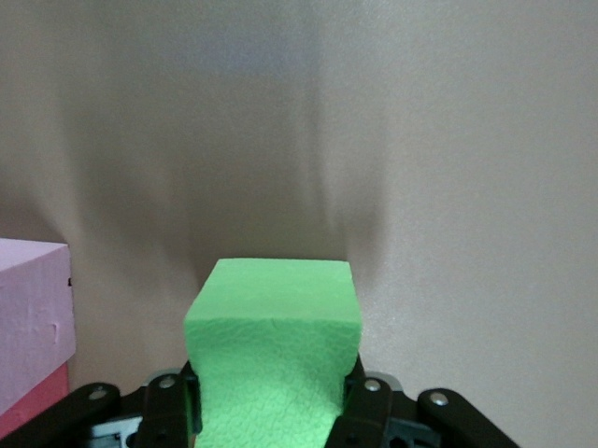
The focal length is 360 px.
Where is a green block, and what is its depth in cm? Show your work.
Position in the image: (273, 326)
Opposite edges: (188, 353), (357, 353)
Size in pixels = 357 - 188 = 169 px
Actual size ≈ 5.5 cm
Depth = focal length × actual size / size in pixels = 360 × 5.5 / 169 = 11.7 cm
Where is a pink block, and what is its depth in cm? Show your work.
Position in the image: (35, 298)
Opposite edges: (37, 242), (37, 384)
Size in pixels = 384 - 242 = 142 px
Actual size ≈ 6.5 cm
Depth = focal length × actual size / size in pixels = 360 × 6.5 / 142 = 16.5 cm
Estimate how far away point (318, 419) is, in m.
0.123
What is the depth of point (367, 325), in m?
0.180
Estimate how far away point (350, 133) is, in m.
0.160
